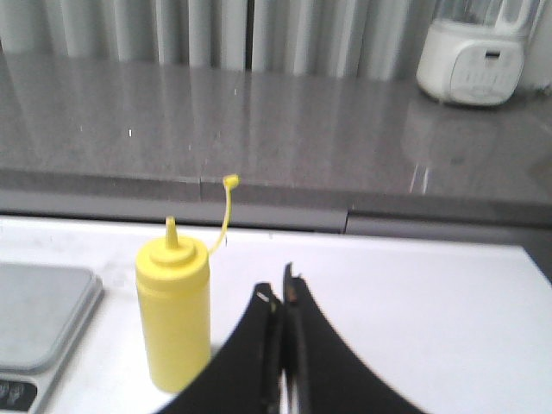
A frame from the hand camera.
the bottle seen at column 173, row 273 lateral offset from the gripper axis:
85 millimeters left
TCP lateral offset to the scale seen at column 48, row 302:
253 millimeters left
fingertip plane to the scale seen at column 48, row 302:
303 millimeters
the bottle seen at column 173, row 273 offset from the jaw tips along pointing direction:
202 millimeters
